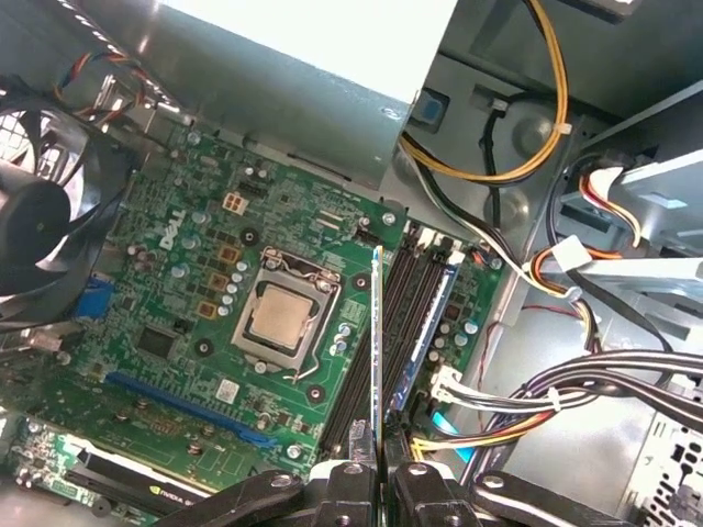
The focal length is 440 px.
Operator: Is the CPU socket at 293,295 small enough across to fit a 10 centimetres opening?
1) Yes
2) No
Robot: 1) Yes
